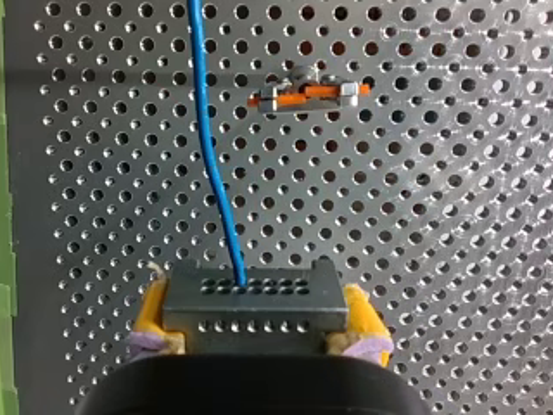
**Question:** Determine whether the surface at <434, 270> or the orange clip at <305, 95> is closer to the camera. Tell me briefly.
**Answer:** The orange clip at <305, 95>.

**Question:** Camera distance of the surface at <178, 220>? Tell me briefly.
**Answer:** I'd estimate 358mm.

**Question:** What distance separates the surface at <343, 137> from the surface at <439, 341>? Tell me briefly.
**Answer:** Somewhere around 161mm.

**Question:** How far apart, point to point, are the surface at <356, 123> and the surface at <434, 270>? Tell me briefly.
**Answer:** Around 114mm, point to point.

**Question:** How much distance lies between the orange clip at <305, 95> and the surface at <33, 132>, point to point? Tell me briefly.
**Answer:** Approximately 242mm.

**Question:** How far does the surface at <287, 187> sit from the surface at <178, 220>? Tell me briefly.
**Answer:** Roughly 79mm.

**Question:** How far from the camera would you say the surface at <343, 137> is? Tell me briefly.
**Answer:** It's roughly 338mm from the lens.

**Question:** From the camera's point of view, is the surface at <287, 187> more than 200mm away?
**Answer:** Yes

